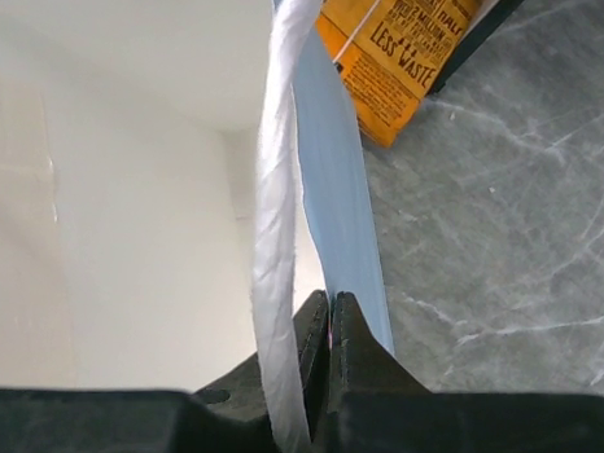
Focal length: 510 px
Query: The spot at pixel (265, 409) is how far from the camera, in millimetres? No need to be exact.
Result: 69 millimeters
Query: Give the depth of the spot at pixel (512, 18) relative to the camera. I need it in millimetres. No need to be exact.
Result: 469 millimeters
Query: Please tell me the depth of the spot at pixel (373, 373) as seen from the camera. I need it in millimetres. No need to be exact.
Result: 86 millimeters
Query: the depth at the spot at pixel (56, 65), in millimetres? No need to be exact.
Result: 225 millimeters
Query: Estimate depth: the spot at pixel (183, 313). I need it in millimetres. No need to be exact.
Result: 292 millimeters
